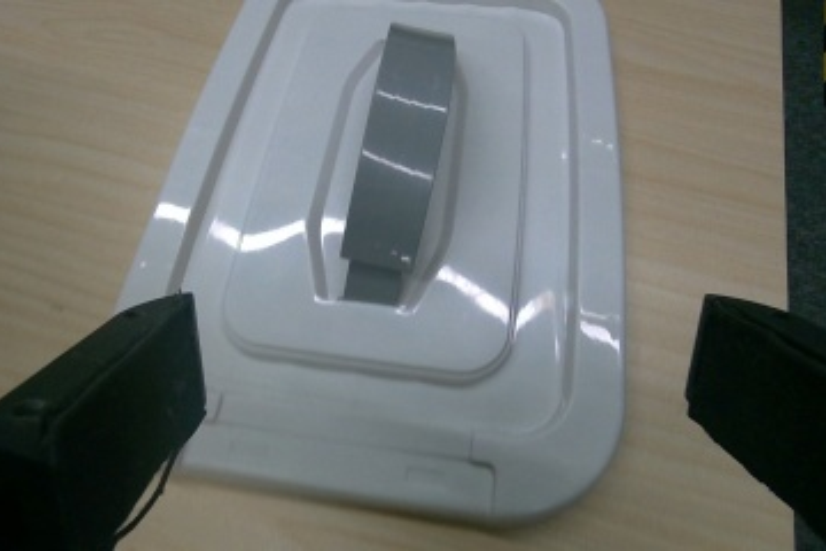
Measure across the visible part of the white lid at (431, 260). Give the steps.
Actual size ≈ 16.9 cm
Endpoints: (136, 260), (620, 260)
Size in the image = 620 − 136 = 484 px
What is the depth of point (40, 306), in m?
0.18
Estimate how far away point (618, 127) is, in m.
0.20
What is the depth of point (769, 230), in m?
0.19
